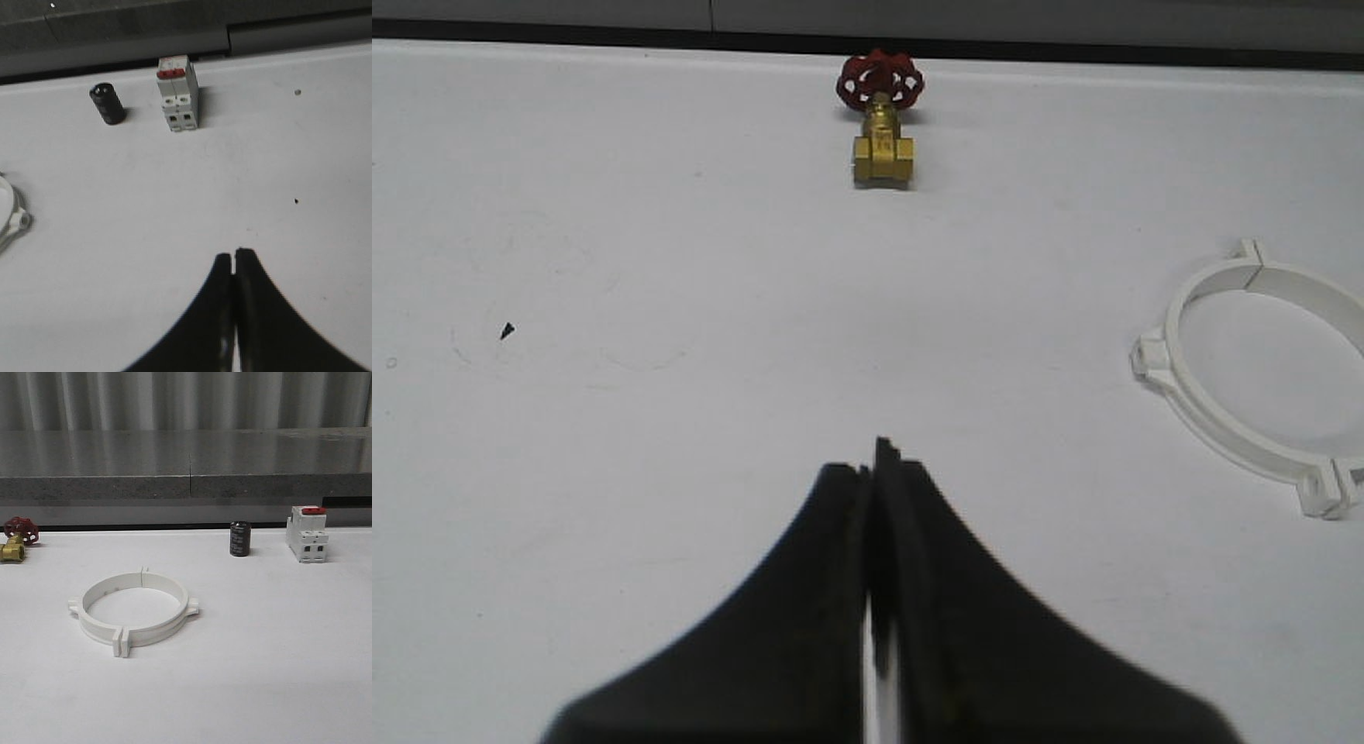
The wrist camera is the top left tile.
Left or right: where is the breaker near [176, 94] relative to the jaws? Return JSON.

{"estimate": "left"}

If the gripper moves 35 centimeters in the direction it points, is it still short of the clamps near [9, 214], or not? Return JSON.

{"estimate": false}

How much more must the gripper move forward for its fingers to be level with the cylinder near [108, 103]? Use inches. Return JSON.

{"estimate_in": 15.0}

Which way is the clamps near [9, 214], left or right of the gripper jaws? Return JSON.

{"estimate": "left"}

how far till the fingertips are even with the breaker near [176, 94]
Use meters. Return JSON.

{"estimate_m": 0.361}

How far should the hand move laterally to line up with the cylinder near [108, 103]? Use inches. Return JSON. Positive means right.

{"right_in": -6.3}

